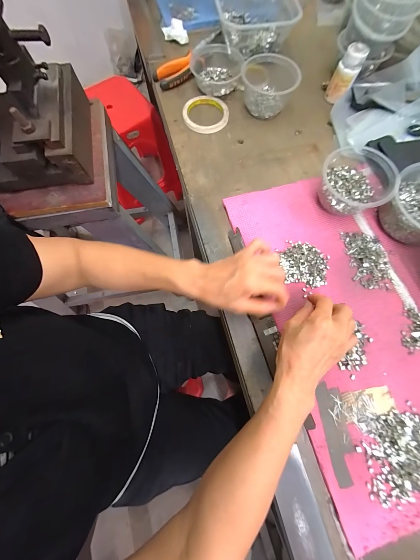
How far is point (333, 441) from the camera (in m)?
0.285
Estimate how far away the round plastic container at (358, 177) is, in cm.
36.0
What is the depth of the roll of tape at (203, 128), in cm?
45.3
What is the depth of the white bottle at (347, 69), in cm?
43.3
